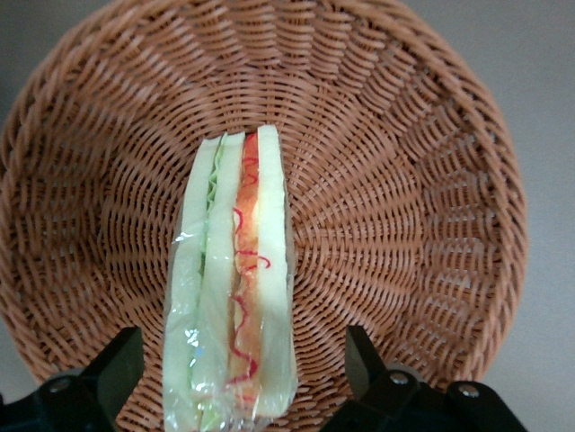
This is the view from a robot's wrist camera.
**Looking at this photo, what's the depth of the surface at (141, 396) (millimeters)? Just the number.**
224

**what's the real distance the sandwich @ (235, 296) to the surface at (331, 299)
In millimeters, please. Just the number.**
107

**How far into the scene is the sandwich @ (235, 296), counting from the camera (millimeters)? Just the number.**
141

**Which is the more distant of the surface at (464, 247) and the surface at (208, 413)?**
surface at (464, 247)

**camera to the surface at (331, 299) distance pls
In millimeters, please. Just the number.**
234

